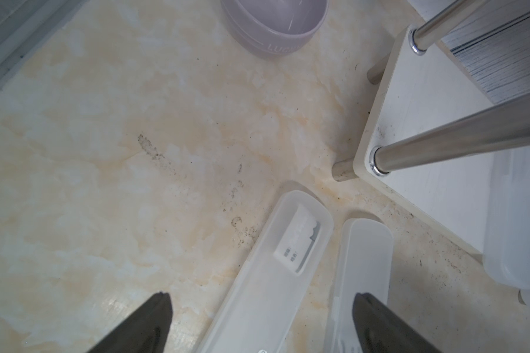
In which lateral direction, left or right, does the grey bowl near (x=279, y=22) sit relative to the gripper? right
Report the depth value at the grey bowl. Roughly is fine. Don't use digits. twenty-three centimetres
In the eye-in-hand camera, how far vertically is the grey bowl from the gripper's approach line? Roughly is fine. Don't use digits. up by fifteen centimetres
